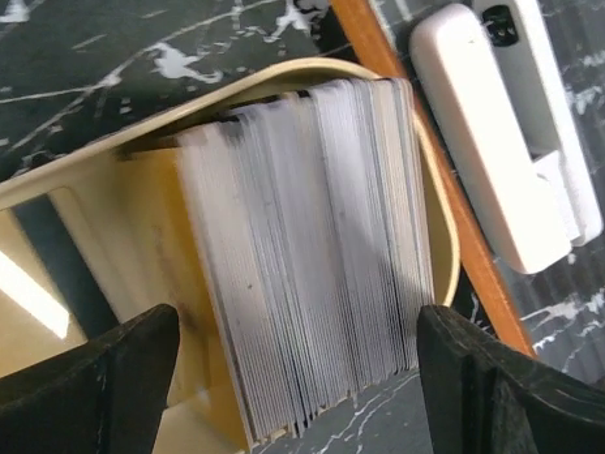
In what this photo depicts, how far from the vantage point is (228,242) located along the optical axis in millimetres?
127

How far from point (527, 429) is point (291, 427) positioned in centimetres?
7.9

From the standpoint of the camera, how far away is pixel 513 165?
0.184 meters

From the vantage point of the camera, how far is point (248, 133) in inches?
4.93

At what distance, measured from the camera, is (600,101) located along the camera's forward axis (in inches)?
8.80

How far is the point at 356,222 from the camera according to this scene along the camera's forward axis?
0.135 metres

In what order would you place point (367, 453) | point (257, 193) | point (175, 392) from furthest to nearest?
point (367, 453) → point (175, 392) → point (257, 193)

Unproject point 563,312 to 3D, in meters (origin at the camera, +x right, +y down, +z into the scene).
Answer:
(0.126, 0.041, 0.239)

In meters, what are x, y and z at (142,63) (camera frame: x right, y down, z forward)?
(-0.051, -0.052, 0.169)

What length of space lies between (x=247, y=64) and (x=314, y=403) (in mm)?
113

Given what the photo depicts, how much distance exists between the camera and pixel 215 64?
0.576 feet

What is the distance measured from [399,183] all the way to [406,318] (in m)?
0.039

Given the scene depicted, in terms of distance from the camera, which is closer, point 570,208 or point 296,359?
point 296,359

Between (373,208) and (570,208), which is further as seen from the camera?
(570,208)

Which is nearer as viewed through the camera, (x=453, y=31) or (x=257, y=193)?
(x=257, y=193)

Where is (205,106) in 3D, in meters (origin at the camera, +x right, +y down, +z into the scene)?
(-0.025, -0.031, 0.136)

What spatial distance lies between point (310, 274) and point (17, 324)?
0.101 metres

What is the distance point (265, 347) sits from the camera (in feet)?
0.437

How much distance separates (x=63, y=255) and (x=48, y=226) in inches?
0.40

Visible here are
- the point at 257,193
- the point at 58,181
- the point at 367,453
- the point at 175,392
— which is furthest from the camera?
the point at 367,453

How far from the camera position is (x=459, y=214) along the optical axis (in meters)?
0.183

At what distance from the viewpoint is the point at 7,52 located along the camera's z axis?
0.159 metres

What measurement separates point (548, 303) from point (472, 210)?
0.233ft
